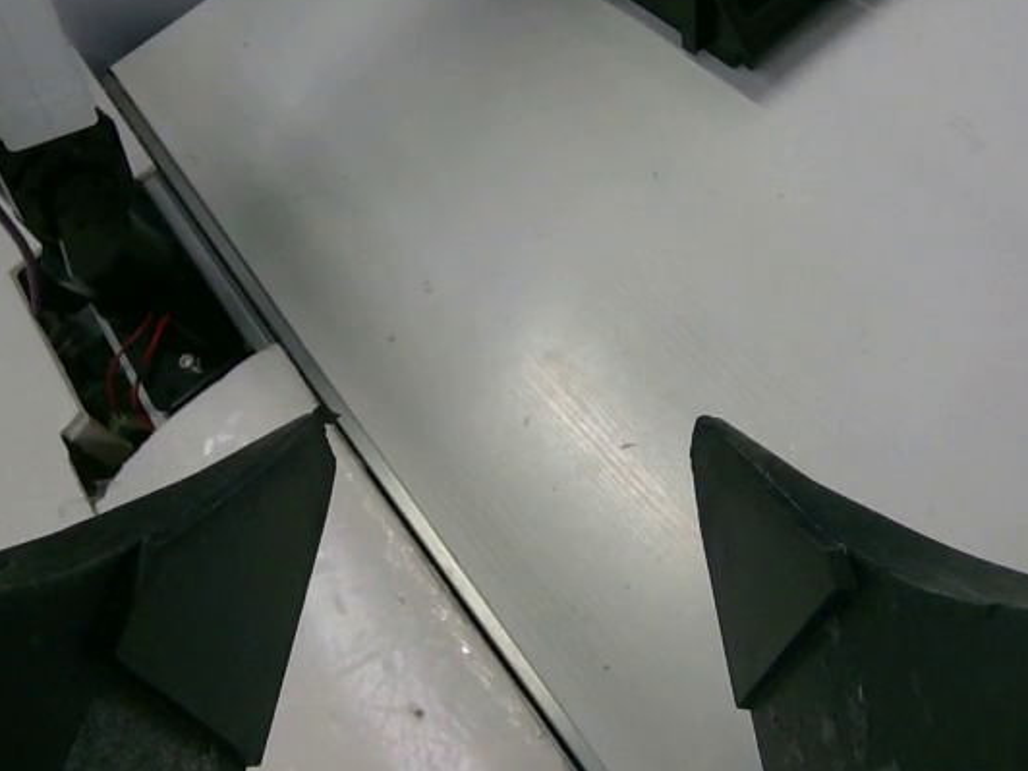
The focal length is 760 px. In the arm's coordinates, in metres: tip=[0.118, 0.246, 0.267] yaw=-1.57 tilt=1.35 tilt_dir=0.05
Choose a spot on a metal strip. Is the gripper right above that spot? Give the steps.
Metal strip: at (236, 273)
Spot straight below the gripper: (649, 605)
Error right in the picture ≈ -0.267 m
Error up in the picture ≈ 0.221 m
Picture right, in the arm's axes = (cos(yaw), sin(yaw)) = (cos(-1.57), sin(-1.57)) = (0.001, -1.000)
Picture up, in the arm's axes = (-sin(yaw), cos(yaw)) = (1.000, 0.001)
Move = error right × picture right + error up × picture up = -0.267 × (0.001, -1.000) + 0.221 × (1.000, 0.001) = (0.221, 0.267) m
Goal = tip + move = (0.118, 0.246) + (0.221, 0.267) = (0.339, 0.513) m
Length of the move = √(0.221² + 0.267²) = 0.347 m
Lined up (within 0.02 m)? 0.347 ≥ 0.02, so no
